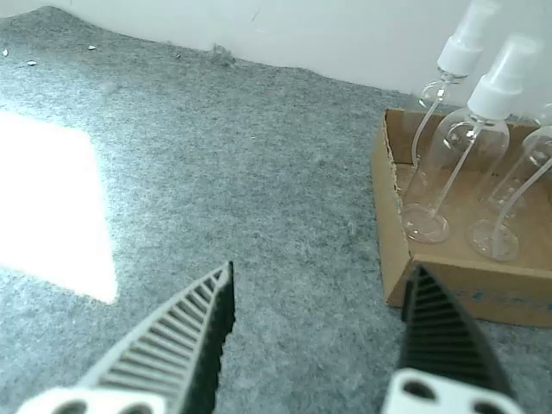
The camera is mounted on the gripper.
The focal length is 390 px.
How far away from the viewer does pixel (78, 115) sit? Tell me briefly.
From the viewpoint of this photo, pixel (78, 115) is 37 cm away.

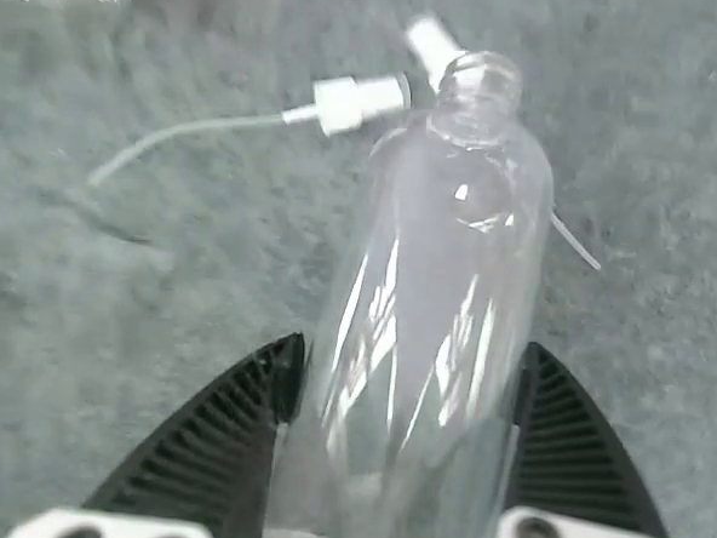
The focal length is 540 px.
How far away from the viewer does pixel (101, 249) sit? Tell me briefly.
From the viewpoint of this photo, pixel (101, 249) is 25 cm away.

